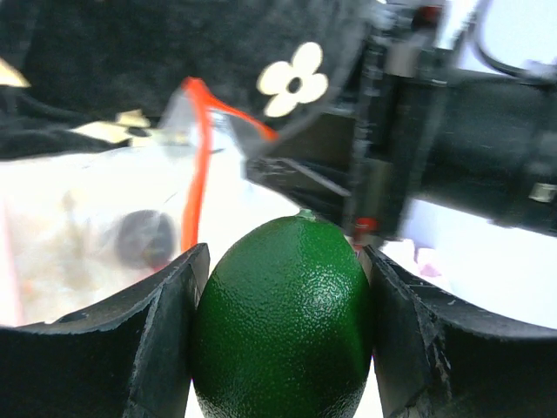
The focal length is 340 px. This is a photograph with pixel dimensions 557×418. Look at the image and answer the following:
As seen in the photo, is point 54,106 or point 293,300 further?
point 54,106

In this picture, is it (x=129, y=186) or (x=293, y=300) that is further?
(x=129, y=186)

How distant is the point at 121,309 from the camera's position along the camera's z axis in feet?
0.264

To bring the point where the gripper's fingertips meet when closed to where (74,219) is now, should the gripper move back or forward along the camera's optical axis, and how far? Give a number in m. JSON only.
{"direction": "forward", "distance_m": 0.227}

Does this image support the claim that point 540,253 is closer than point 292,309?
No

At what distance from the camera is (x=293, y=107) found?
49.2 cm

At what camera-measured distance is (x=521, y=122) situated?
11.3 cm

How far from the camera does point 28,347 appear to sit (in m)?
0.046

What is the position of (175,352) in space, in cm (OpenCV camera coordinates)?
(-3.2, 4.2, 10.0)

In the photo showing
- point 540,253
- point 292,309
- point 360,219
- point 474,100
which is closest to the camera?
point 292,309

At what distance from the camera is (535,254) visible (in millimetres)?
588

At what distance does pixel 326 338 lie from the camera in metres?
0.091

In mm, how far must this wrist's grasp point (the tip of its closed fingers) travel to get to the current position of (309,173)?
48

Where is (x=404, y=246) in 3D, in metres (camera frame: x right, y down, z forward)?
(0.237, 0.073, 0.663)

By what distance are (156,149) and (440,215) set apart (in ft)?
1.831

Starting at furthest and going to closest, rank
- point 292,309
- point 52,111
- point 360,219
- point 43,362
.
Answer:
point 52,111 → point 360,219 → point 292,309 → point 43,362

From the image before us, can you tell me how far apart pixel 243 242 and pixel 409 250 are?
622 millimetres

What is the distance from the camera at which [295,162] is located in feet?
0.593

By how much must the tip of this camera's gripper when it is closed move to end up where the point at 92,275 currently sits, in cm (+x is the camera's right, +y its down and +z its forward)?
(-20.6, 5.2, 21.4)

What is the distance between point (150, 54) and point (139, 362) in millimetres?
378

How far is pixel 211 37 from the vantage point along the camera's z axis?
1.252 ft

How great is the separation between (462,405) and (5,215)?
41.9cm

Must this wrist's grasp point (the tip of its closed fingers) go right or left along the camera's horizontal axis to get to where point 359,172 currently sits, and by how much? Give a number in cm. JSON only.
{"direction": "right", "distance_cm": 3.0}

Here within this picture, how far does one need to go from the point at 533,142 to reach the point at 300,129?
0.094 metres

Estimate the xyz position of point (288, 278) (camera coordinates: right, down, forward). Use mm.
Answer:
(2, 19, 96)

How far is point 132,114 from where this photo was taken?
44.3 cm

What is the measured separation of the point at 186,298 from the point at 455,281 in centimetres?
70.9
